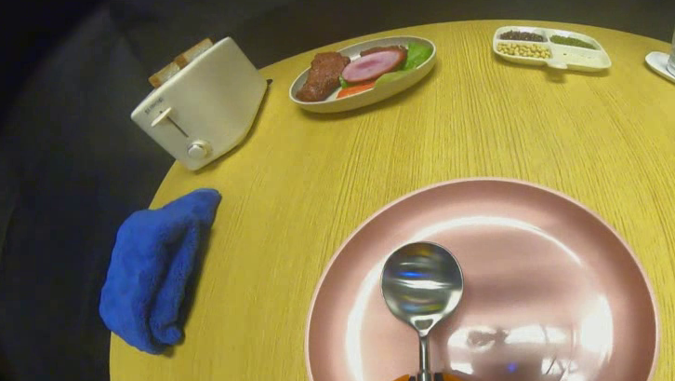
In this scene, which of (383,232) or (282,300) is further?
(282,300)

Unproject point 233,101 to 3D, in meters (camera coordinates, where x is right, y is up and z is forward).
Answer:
(-0.150, 0.145, 0.378)

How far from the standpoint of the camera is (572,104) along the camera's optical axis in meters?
0.23

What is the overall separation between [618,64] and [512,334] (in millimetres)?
437

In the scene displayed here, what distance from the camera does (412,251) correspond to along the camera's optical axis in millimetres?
162

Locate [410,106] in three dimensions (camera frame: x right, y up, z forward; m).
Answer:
(0.072, 0.107, 0.311)

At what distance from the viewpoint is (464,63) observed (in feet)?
1.12

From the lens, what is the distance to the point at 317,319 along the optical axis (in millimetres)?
170

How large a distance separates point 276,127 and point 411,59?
0.20 meters

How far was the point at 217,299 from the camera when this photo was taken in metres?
0.26

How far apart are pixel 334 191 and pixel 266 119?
23.9 cm

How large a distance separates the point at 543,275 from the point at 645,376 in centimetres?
9.8

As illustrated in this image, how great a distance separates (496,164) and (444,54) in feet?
0.87

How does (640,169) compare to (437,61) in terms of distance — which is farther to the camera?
(437,61)

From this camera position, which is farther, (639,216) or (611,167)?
(611,167)

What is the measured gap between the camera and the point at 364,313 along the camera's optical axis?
0.18 meters

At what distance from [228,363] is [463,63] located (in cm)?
46.0

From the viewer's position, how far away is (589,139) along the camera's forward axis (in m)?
0.19

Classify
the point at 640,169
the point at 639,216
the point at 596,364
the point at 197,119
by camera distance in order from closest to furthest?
the point at 596,364 < the point at 639,216 < the point at 640,169 < the point at 197,119

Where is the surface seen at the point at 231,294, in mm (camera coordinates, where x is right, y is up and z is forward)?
(-105, -100, 251)

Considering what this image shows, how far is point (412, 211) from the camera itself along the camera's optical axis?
0.638 feet

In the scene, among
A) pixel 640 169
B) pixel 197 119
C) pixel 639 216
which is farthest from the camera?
pixel 197 119

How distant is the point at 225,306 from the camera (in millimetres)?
246
